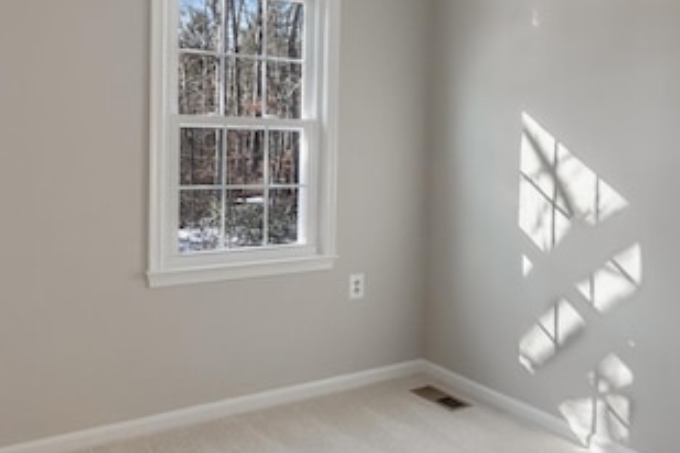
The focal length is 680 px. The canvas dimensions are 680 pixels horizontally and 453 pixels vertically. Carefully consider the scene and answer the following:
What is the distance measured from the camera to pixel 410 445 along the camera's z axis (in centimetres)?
297

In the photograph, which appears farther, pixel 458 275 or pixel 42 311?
pixel 458 275

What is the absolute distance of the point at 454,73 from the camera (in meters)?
3.58

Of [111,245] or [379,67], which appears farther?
[379,67]

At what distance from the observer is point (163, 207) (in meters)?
3.04

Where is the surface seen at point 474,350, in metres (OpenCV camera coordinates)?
(0.71, 0.64, 3.57)

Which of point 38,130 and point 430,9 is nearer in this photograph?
point 38,130

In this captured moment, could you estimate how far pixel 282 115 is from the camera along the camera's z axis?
11.1ft

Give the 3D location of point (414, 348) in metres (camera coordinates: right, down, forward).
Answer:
(0.43, 0.68, 3.90)

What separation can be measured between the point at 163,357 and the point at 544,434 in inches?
68.3

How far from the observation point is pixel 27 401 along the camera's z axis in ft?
9.27

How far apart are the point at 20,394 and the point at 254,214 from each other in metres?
1.24

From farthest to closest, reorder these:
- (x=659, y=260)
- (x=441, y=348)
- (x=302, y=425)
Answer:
(x=441, y=348), (x=302, y=425), (x=659, y=260)

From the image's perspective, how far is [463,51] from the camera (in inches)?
138

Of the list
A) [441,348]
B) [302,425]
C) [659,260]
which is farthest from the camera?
[441,348]

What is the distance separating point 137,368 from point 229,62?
1.44 m

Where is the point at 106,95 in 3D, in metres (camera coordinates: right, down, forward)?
(-0.96, -0.55, 2.85)

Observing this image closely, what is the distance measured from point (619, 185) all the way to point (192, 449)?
2.07 meters

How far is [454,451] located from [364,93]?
1.79 metres

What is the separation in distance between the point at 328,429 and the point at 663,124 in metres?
1.92

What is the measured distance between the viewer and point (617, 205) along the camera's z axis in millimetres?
2730

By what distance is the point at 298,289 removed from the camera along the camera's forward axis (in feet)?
11.4

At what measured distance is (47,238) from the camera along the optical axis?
2.80 meters
